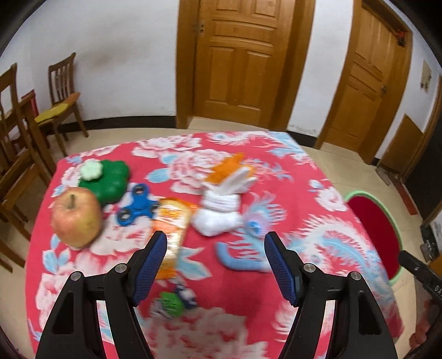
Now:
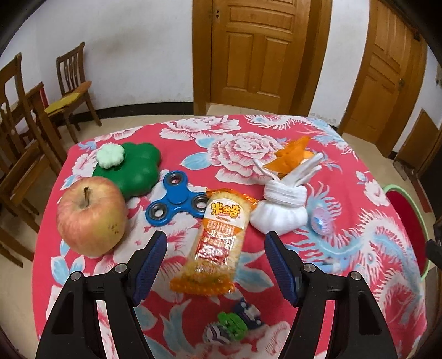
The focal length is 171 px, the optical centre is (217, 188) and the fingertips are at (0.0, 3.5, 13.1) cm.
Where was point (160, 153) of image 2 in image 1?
[129, 169]
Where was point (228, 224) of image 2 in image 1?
[171, 225]
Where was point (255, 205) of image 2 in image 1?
[194, 210]
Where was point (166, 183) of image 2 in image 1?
[133, 193]
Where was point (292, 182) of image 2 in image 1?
[221, 191]
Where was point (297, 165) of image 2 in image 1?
[227, 177]
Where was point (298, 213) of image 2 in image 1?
[229, 217]
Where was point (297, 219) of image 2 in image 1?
[228, 222]
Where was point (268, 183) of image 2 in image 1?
[203, 193]
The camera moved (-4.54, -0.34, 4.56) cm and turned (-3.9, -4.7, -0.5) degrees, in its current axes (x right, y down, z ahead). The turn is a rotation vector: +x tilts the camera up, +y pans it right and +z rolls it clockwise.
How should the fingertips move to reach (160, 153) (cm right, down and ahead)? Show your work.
Same point in image 1: (129, 169)
Lens distortion: too large to triangulate
Depth ≈ 21.4 cm
Right of the camera ≈ -7.5 cm
Down from the camera ≈ -4.7 cm
From the fingertips = (right, down, depth) - fingertips = (-7.5, -4.7, 21.4) - (0.0, 3.5, 13.1) = (-7.5, -8.2, 8.3) cm
Would the fingertips close on that exact spot? no
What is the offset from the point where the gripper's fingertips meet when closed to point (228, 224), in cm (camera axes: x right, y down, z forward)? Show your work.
Same point in image 1: (171, 225)
Lens distortion: too large to triangulate
Depth ≈ 14.0 cm
Right of the camera = (x - centre x) × depth / focal length = (228 - 217) × 14.0 / 171 = 0.9 cm
Down from the camera = (y - centre y) × depth / focal length = (224 - 188) × 14.0 / 171 = 2.9 cm
From the fingertips = (right, down, depth) - fingertips = (0.9, 2.9, 14.0) - (0.0, 3.5, 13.1) = (0.9, -0.6, 0.9) cm
Would the fingertips close on that exact spot? maybe
